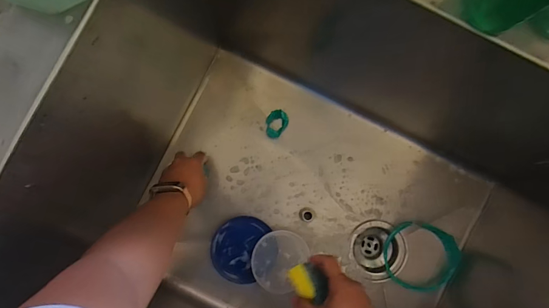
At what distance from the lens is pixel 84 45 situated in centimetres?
29.5

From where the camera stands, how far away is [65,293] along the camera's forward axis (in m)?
0.260

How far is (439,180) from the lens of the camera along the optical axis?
663 mm

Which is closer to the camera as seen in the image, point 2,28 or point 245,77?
point 2,28

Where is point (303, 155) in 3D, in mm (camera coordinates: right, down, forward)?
(58, 3, 666)

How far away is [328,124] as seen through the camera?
0.662 m

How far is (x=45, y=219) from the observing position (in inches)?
14.82

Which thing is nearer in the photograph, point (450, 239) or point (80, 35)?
point (80, 35)

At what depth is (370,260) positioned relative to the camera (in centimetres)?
69.5

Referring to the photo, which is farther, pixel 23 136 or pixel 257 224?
pixel 257 224

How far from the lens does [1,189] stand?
284 mm

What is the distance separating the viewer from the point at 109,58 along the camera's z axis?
34.6cm

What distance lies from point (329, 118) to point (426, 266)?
0.346m

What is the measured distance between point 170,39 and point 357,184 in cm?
48.3

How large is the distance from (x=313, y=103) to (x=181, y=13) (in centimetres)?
31.6

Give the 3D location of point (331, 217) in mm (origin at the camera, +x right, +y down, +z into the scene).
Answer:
(111, 124, 659)

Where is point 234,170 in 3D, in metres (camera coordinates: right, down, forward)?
(-0.078, 0.032, 0.654)

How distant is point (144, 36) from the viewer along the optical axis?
0.667 meters

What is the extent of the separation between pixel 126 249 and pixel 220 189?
342mm

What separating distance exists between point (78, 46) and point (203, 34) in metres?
0.463

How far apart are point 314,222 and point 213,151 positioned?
0.240 m
